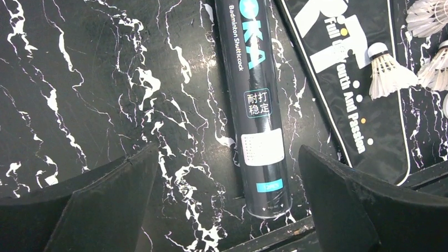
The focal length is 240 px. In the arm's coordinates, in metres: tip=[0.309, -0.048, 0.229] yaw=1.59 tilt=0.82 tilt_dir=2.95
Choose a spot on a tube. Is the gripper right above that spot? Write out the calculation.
Tube: at (258, 96)
Going straight down, the gripper lands at: (197, 121)
Gap right in the image: about 0.070 m
Gap up in the image: about 0.037 m
Image right, in the arm's axes = (cos(yaw), sin(yaw)) = (cos(1.59), sin(1.59)) = (-0.019, 1.000)
Image up, in the arm's axes = (-sin(yaw), cos(yaw)) = (-1.000, -0.019)
Move = gap right * image right + gap up * image up = 0.070 * (-0.019, 1.000) + 0.037 * (-1.000, -0.019) = (-0.038, 0.069) m
Goal = tip + move = (0.309, -0.048) + (-0.038, 0.069) = (0.271, 0.021) m
Distance to move = sqrt((-0.038)^2 + 0.069^2) = 0.079 m
Lined up (within 0.02 m)? 0.079 >= 0.02, so no
